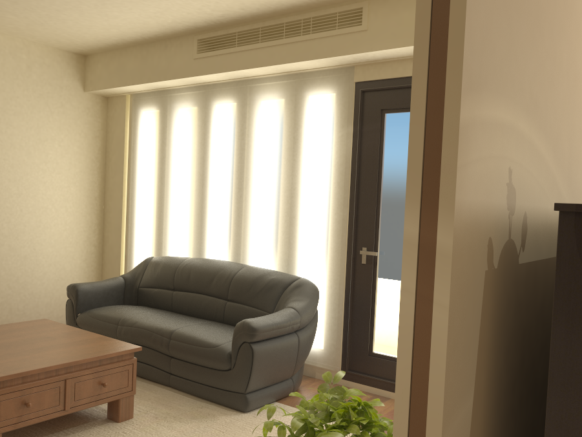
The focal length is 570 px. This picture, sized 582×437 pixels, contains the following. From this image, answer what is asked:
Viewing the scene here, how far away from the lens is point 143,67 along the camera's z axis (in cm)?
577

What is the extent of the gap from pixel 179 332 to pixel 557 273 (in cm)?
350

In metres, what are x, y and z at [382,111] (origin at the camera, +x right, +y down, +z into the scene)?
(0.72, -0.84, 4.53)

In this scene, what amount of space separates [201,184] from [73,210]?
1.69 metres

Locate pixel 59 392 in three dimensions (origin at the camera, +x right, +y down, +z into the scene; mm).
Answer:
(-1352, 1014, 3324)

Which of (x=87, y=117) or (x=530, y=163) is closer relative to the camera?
(x=530, y=163)

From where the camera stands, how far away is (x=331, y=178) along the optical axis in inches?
187

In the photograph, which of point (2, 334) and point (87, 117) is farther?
point (87, 117)

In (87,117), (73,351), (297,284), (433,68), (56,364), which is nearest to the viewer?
(433,68)

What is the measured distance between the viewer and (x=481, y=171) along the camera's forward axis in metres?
1.28

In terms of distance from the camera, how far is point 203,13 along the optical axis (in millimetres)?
4742

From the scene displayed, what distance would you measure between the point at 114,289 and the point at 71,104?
86.5 inches

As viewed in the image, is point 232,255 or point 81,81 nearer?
point 232,255

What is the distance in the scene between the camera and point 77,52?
20.4 feet

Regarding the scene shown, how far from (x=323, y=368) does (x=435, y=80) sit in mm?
3892

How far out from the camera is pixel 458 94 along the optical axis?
1.16 meters

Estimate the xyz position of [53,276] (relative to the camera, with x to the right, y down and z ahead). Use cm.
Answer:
(-258, 63, 619)

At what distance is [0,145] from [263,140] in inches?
105

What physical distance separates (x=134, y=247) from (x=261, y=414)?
2966 mm

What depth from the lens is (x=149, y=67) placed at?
5.71 metres

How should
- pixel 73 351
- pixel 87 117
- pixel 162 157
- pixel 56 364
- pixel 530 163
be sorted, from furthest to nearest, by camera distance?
1. pixel 87 117
2. pixel 162 157
3. pixel 73 351
4. pixel 56 364
5. pixel 530 163

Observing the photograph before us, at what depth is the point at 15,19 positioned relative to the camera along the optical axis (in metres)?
5.13

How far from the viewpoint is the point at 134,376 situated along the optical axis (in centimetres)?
374
